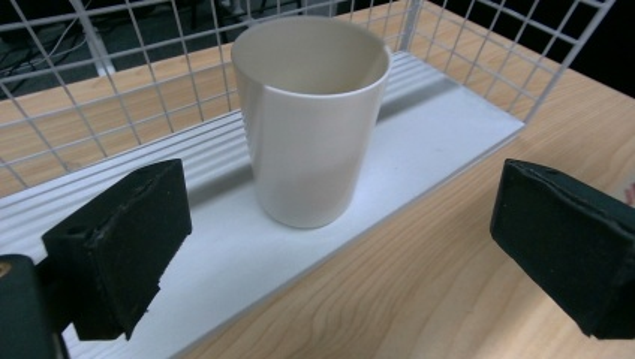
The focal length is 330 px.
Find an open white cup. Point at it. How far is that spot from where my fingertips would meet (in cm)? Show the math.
Where the fingertips would meet: at (346, 185), depth ≈ 11.2 cm
Open white cup: at (312, 118), depth ≈ 13.1 cm
Ahead = object depth − fingertip depth = 13.1 − 11.2 = 1.9 cm
Right of the fingertips ≈ -1.2 cm
Down from the fingertips ≈ -2.6 cm
Straight-line distance = √(ahead² + right² + down²) = √(1.9² + (-1.2)² + (-2.6)²) = 3.4 cm
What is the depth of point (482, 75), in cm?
37.2
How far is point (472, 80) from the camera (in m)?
0.36
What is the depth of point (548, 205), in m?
0.07
